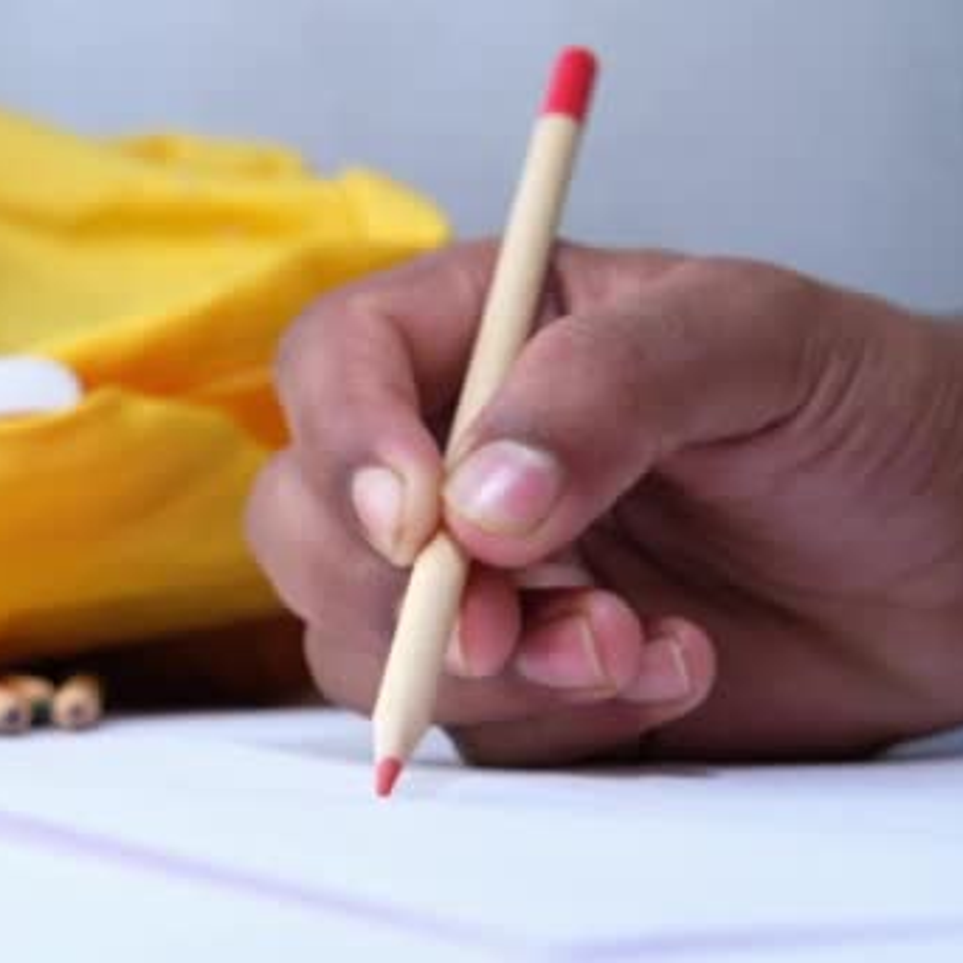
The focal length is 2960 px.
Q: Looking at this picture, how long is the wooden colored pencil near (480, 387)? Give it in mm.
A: 99 mm
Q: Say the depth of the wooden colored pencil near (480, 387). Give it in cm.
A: 37.6 cm
